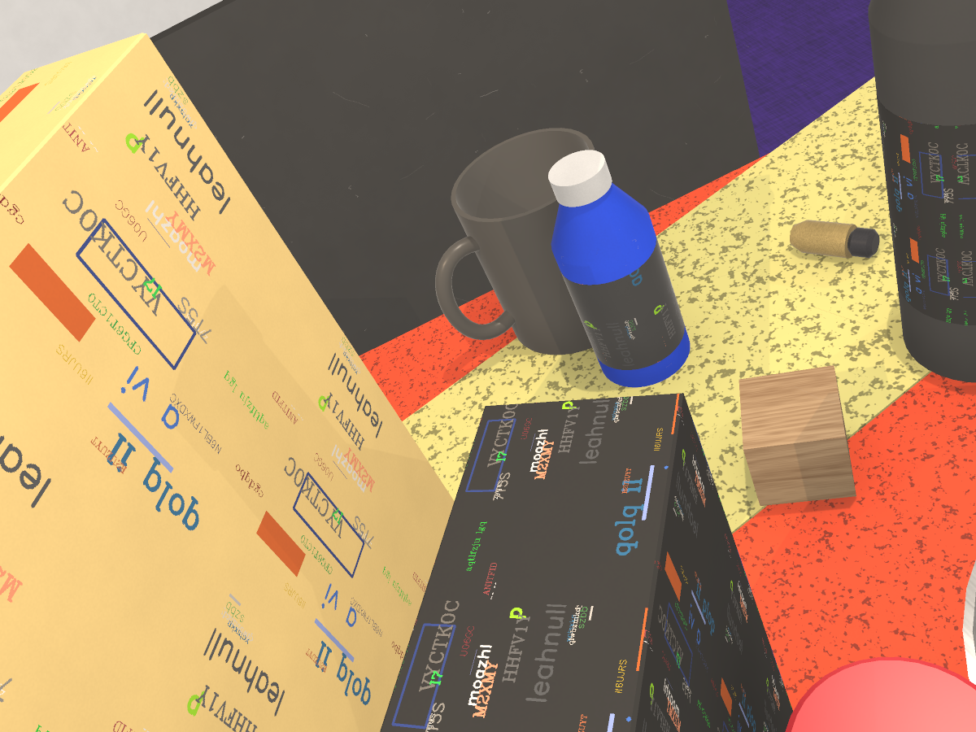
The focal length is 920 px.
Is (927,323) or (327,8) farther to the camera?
(327,8)

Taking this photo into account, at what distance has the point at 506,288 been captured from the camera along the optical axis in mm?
556

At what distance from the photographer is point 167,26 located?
2.991 meters

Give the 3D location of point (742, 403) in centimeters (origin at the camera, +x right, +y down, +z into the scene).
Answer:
(12.2, 1.8, 44.2)

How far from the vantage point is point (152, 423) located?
0.886 ft

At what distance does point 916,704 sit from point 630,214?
29.0 cm

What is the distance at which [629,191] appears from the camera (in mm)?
1045

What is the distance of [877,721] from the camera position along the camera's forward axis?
24.1 centimetres

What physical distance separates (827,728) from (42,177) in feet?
0.831

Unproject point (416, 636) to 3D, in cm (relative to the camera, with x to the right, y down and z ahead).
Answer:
(-1.7, 6.3, 21.5)

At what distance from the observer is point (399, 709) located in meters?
0.203

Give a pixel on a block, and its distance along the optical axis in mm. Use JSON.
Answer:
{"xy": [795, 437], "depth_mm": 417}

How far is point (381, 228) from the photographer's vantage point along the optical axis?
99.3 centimetres

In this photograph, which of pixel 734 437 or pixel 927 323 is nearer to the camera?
pixel 927 323

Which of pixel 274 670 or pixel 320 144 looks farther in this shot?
pixel 320 144

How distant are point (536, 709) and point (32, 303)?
0.526ft

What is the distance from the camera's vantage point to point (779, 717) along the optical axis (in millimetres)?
329

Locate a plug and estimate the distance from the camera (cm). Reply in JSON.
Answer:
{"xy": [834, 239], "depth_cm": 53.8}

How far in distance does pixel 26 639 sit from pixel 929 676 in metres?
0.230
